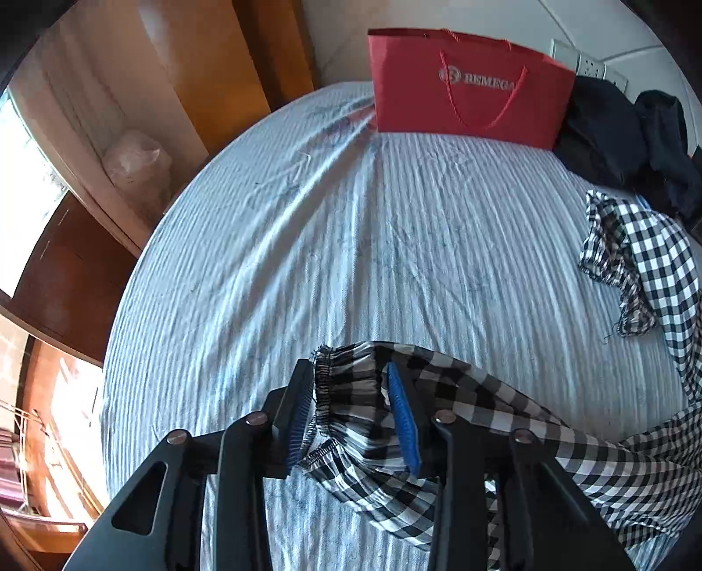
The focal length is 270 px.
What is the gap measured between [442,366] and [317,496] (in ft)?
0.391

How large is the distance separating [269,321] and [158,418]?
13.8cm

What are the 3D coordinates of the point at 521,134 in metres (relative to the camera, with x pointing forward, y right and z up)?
(0.260, 0.233, 0.220)

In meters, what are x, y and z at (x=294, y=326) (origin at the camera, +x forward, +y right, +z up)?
(0.203, -0.041, -0.022)

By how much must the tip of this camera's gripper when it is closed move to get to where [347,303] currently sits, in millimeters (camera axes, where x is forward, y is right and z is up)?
(76, -1, 31)

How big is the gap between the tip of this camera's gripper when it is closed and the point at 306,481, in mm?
94

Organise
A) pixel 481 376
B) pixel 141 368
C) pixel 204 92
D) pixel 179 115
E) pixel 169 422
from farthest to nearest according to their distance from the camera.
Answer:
pixel 179 115
pixel 204 92
pixel 141 368
pixel 169 422
pixel 481 376

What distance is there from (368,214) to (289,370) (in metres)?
0.156

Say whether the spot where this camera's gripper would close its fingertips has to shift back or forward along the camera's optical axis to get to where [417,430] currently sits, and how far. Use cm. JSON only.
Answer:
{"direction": "back", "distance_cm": 5.8}

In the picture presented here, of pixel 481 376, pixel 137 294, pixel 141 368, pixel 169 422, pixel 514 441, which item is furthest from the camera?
pixel 137 294

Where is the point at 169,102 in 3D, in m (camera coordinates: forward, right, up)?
(0.587, -0.612, 0.666)

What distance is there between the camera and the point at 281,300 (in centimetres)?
21.4

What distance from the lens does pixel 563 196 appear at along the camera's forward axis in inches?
9.06

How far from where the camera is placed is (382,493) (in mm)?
123

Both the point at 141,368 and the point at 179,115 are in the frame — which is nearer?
the point at 141,368

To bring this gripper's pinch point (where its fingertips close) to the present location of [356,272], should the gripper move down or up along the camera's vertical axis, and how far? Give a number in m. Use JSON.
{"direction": "up", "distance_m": 0.055}

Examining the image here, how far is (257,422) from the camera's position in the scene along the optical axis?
0.073 metres

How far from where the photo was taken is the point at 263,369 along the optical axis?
0.624 ft

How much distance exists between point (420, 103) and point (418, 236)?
0.620 feet

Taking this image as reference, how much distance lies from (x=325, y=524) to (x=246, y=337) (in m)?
0.152

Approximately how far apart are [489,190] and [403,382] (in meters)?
0.244

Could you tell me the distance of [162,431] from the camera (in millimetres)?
169

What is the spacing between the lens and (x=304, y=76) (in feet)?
1.608

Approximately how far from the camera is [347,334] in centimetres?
19.5

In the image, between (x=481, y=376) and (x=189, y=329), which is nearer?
(x=481, y=376)

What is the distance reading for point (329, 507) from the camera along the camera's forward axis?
13.9cm
